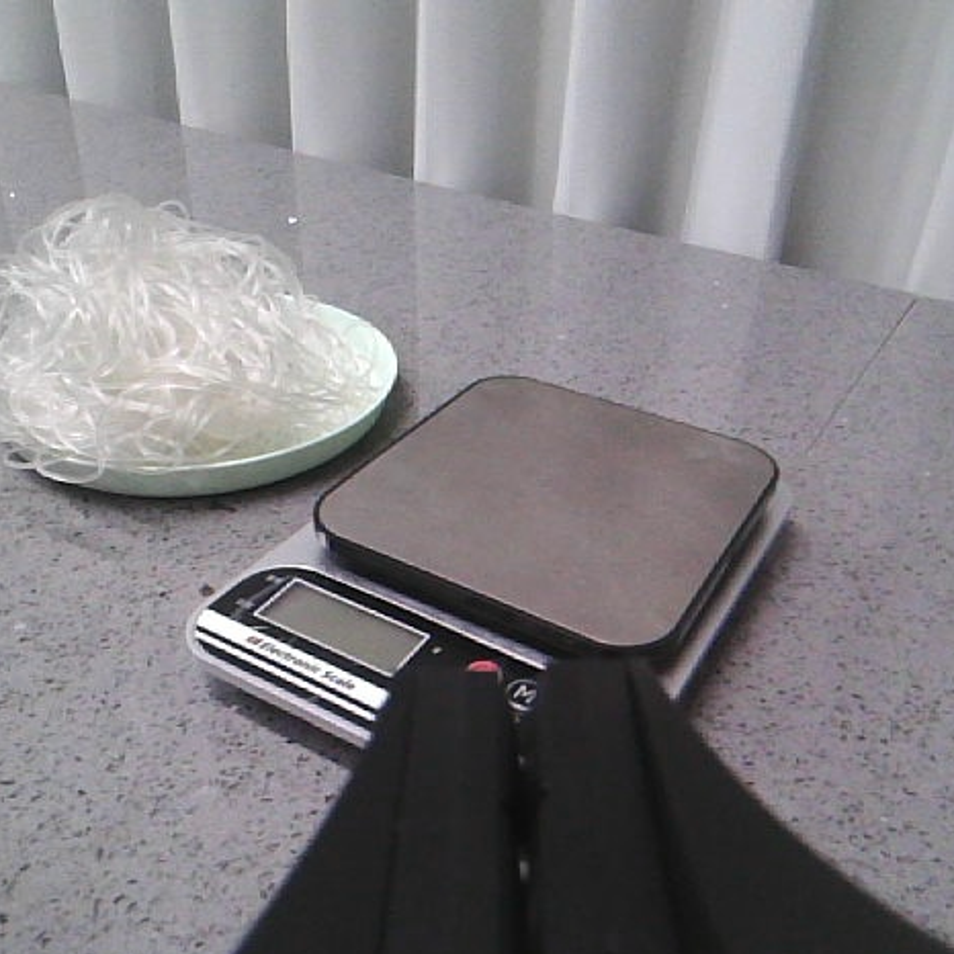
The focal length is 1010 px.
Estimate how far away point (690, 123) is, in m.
0.735
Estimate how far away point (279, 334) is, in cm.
44.0
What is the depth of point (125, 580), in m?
0.375
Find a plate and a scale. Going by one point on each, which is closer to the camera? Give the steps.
Plate: at (242, 471), depth: about 41.0 cm
Scale: at (541, 523), depth: about 35.8 cm
Depths: 35.8 < 41.0
Answer: scale
